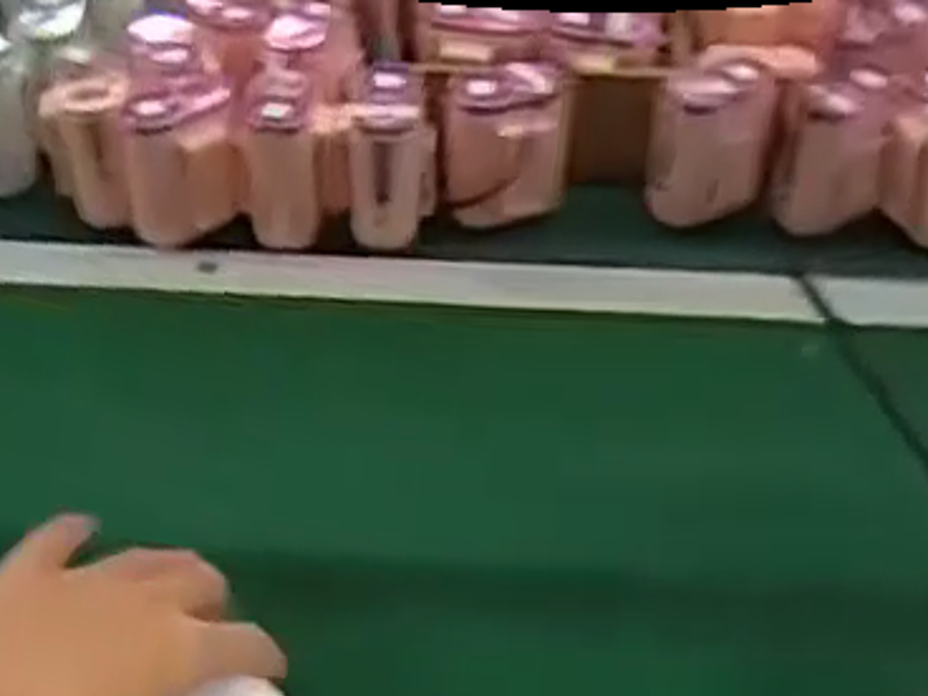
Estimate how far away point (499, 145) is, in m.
0.804
